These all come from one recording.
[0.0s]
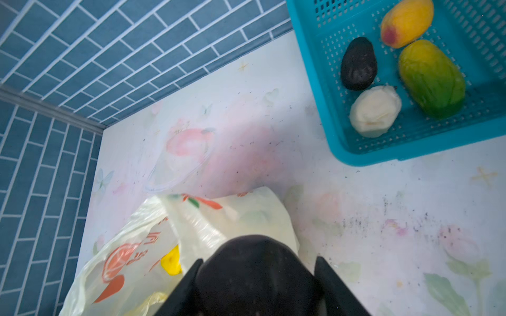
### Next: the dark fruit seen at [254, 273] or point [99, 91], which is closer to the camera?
the dark fruit seen at [254, 273]

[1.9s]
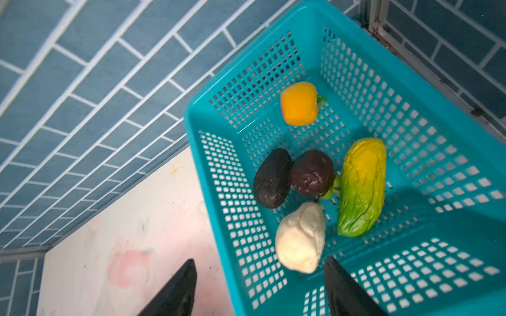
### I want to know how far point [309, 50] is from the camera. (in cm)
29.7 cm

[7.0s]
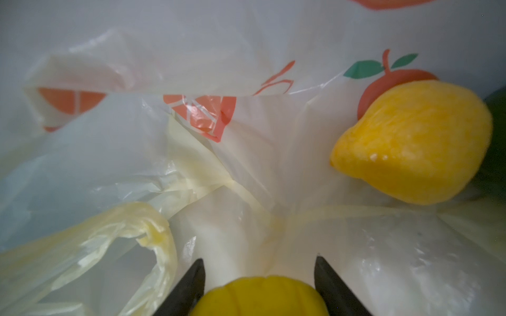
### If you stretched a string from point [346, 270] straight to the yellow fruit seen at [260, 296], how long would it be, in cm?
8.8 cm

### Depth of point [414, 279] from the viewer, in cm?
11.7 cm

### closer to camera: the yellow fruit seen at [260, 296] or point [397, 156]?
the yellow fruit seen at [260, 296]

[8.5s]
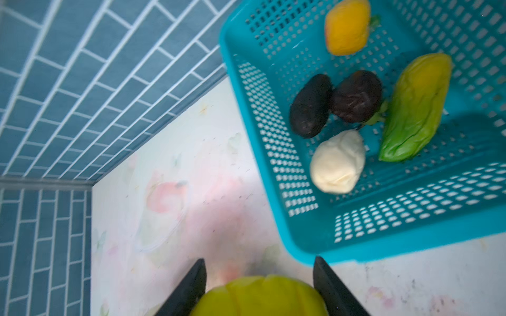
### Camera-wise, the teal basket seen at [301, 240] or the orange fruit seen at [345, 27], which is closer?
the teal basket

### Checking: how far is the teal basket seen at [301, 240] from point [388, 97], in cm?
22.3 cm

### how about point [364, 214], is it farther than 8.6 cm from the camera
yes

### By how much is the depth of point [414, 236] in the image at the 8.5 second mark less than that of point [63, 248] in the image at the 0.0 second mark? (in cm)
45.1 cm

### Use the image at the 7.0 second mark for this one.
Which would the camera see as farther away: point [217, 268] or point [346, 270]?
point [217, 268]

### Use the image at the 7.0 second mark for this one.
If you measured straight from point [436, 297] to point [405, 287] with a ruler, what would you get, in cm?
1.7 cm

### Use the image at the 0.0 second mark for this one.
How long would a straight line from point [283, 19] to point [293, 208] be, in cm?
43.2 cm

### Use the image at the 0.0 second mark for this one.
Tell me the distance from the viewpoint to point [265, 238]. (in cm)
8.4 cm

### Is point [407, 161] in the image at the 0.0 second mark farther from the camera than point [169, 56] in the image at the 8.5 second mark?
no

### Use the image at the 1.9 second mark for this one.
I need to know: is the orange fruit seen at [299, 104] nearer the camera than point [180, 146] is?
yes

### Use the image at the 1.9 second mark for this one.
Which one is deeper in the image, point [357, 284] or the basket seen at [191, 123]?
the basket seen at [191, 123]

